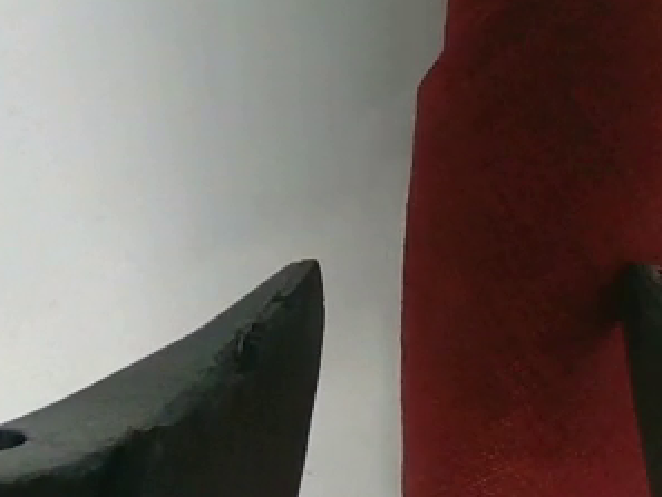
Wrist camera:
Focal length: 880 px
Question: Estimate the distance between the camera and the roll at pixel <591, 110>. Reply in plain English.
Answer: The depth is 13.1 centimetres.

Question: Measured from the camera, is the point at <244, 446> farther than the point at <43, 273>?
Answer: no

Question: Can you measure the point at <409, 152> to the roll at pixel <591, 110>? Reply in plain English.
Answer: 4.7 centimetres or so.

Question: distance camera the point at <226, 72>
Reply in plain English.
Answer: The depth is 16.5 centimetres.

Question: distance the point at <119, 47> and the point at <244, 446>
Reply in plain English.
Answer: Approximately 8.8 centimetres.

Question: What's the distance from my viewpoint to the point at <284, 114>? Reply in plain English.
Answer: 16.9 centimetres or so.

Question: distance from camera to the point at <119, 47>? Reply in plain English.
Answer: Around 16.3 centimetres.

